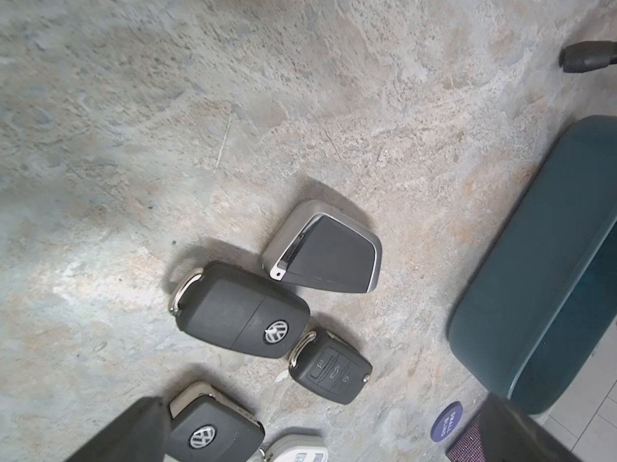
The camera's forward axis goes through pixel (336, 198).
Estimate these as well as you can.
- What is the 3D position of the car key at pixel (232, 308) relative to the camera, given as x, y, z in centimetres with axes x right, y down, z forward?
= (-4.0, 3.7, 14.7)
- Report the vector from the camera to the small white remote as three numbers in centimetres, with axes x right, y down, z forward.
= (-1.9, 14.4, 22.1)
